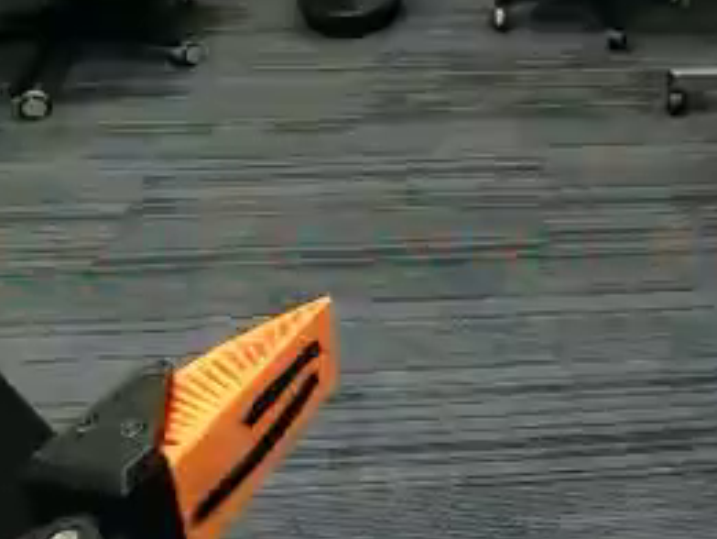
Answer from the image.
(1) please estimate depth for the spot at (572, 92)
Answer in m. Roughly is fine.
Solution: 1.6 m
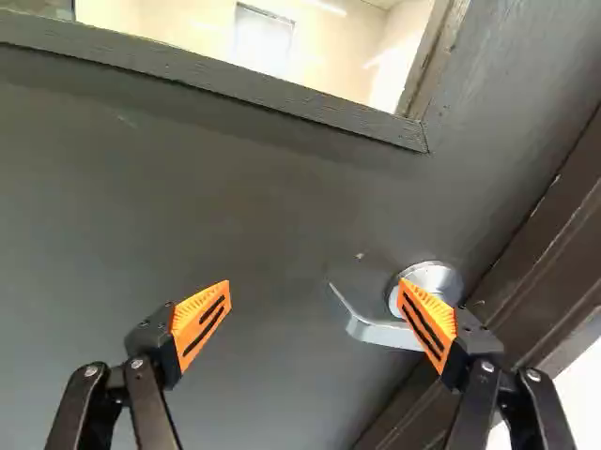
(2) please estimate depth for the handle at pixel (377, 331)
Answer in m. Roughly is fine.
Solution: 0.2 m
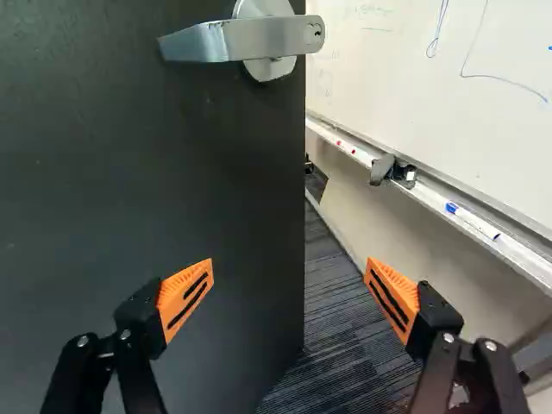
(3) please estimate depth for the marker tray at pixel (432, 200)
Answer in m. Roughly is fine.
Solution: 0.5 m
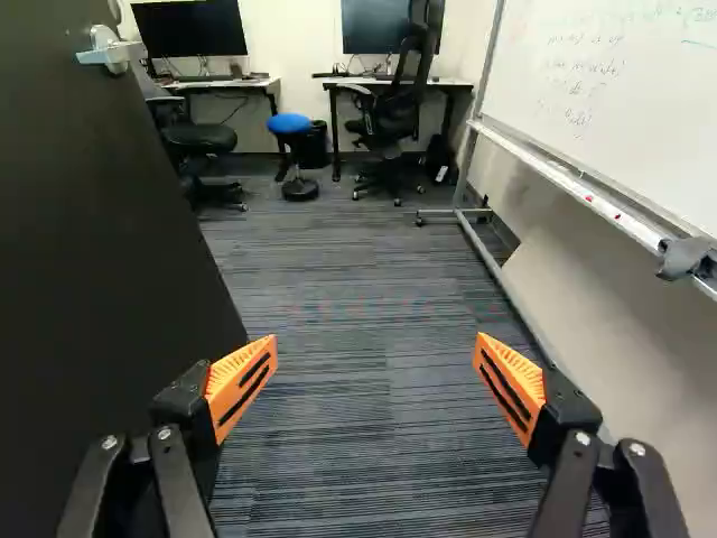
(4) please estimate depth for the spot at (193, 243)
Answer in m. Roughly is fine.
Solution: 0.8 m
